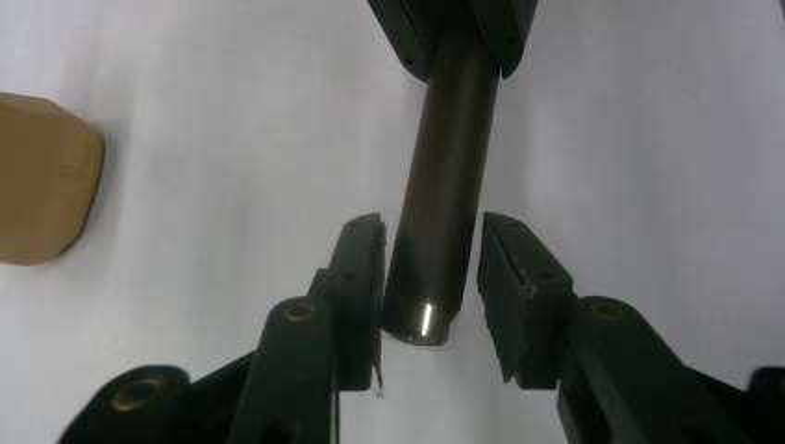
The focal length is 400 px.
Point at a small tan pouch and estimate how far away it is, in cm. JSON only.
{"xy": [50, 143], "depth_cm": 18.0}
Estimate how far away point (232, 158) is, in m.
0.18
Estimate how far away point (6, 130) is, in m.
0.17
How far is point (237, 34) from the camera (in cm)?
19.9
